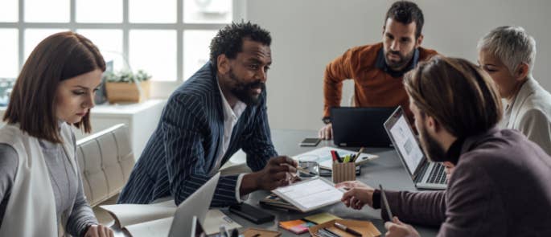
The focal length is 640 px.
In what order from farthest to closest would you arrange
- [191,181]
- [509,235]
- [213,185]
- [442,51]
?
1. [442,51]
2. [191,181]
3. [213,185]
4. [509,235]

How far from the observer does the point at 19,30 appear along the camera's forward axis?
4734mm

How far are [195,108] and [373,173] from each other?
2.60ft

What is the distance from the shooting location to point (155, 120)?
4500mm

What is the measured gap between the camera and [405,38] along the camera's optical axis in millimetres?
3285

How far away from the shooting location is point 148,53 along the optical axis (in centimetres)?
468

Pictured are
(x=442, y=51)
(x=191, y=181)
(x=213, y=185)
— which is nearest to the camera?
(x=213, y=185)

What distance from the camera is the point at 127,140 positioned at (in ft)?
8.61

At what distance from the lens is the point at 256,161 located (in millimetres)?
2625

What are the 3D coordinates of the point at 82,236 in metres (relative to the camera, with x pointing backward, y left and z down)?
(-1.97, 0.59, 0.36)

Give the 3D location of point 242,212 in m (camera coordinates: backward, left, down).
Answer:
(-1.99, 0.10, 0.29)

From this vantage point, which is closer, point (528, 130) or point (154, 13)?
point (528, 130)

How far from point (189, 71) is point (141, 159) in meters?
2.30

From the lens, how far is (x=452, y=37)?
4.20 m

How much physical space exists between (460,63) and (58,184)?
1214mm

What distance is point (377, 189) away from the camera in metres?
2.16

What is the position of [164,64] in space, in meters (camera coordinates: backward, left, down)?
(-4.68, 0.81, -0.39)

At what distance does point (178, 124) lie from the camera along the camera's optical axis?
7.02 feet

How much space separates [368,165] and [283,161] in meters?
0.63

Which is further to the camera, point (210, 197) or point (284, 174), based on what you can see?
point (284, 174)

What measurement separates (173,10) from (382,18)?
148cm

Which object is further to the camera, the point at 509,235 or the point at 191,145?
the point at 191,145

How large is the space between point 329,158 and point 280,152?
29 cm
